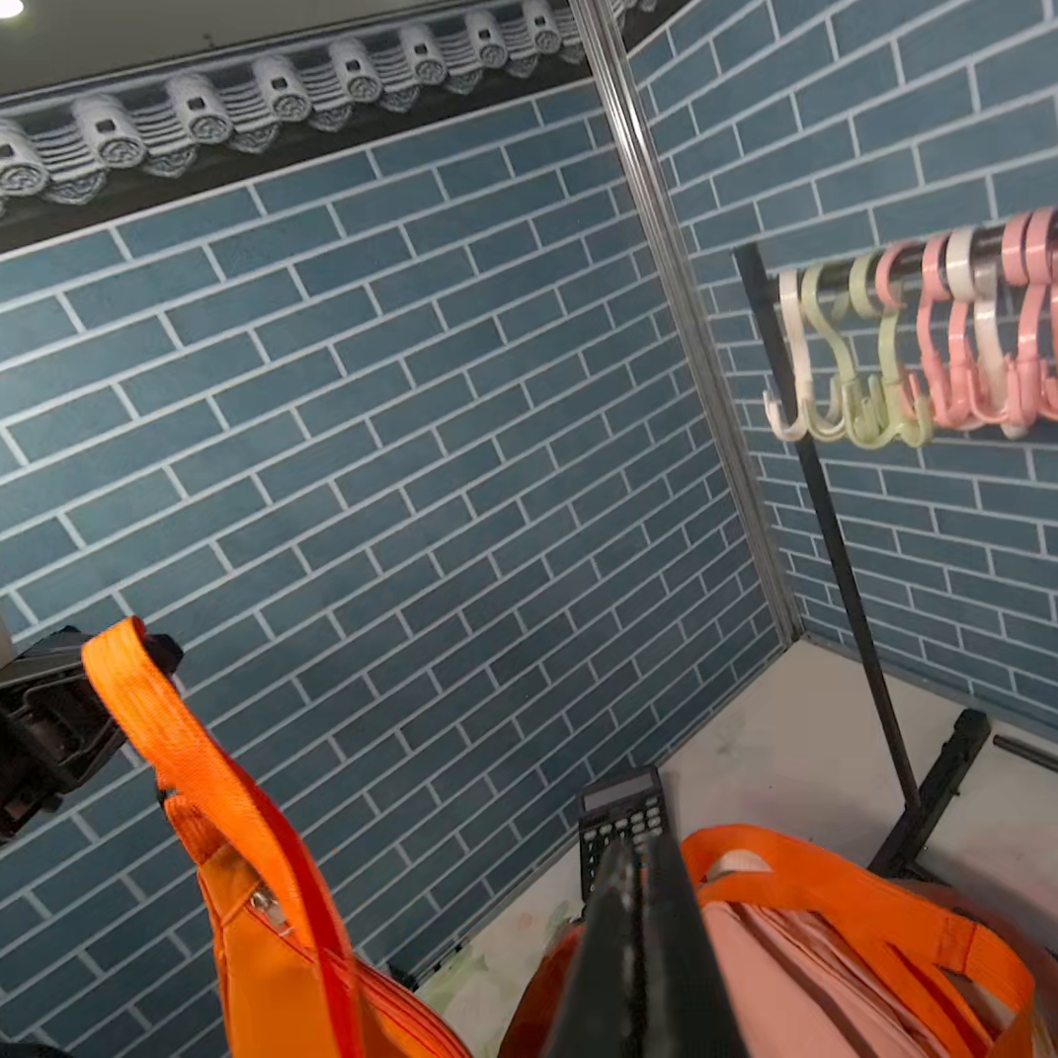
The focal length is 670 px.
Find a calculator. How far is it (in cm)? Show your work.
Location: (621, 804)
Edge pixels: (580, 841), (669, 818)
Span in the image = sqrt((669 - 580)^2 + (841 - 818)^2) = 92 px
Real span ≈ 11.8 cm
Distance from the camera = focal length * real span / span in the image = 670 * 11.8 / 92 = 85.9 cm
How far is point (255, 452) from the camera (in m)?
0.70
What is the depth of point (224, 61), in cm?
64.5
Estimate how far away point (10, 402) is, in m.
0.59
